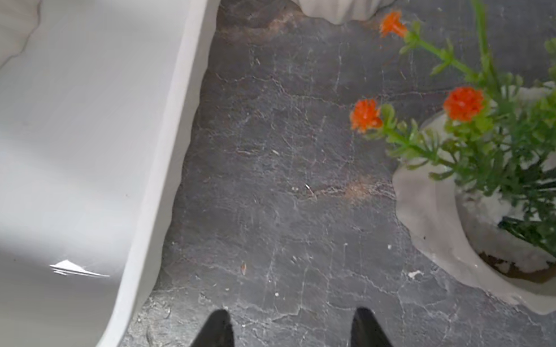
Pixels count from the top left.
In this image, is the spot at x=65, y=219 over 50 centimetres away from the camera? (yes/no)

No

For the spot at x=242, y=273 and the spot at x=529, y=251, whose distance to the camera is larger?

spot at x=242, y=273

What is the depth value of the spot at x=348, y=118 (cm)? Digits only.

23.5

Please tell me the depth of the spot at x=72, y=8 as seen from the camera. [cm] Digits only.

25.2

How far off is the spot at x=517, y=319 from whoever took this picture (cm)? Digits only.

22.2

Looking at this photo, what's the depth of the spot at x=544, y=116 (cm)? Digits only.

9.8

